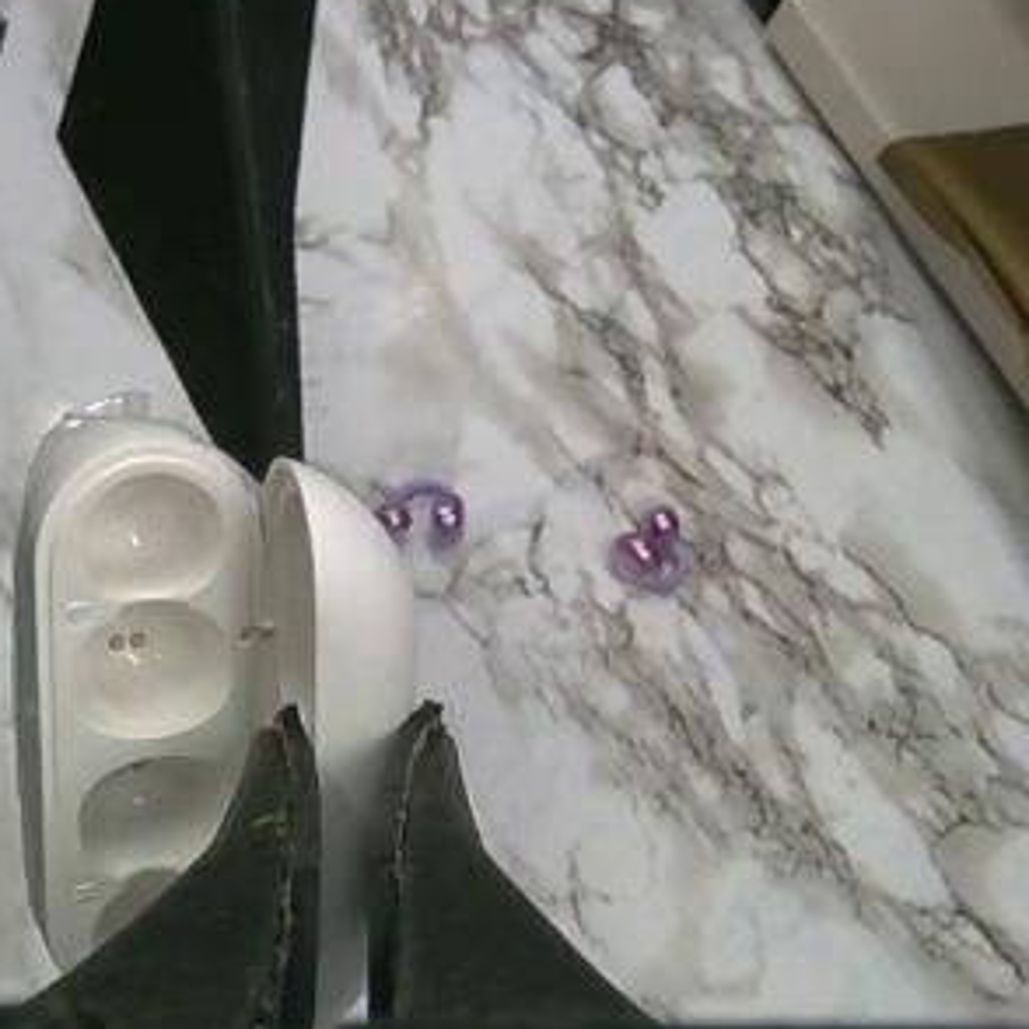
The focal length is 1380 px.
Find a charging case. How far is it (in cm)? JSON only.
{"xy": [190, 603], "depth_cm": 14.6}
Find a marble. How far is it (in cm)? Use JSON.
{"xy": [897, 771], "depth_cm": 45.2}
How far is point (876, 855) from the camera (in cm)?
44.0
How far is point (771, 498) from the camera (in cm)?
48.2
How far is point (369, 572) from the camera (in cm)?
13.8
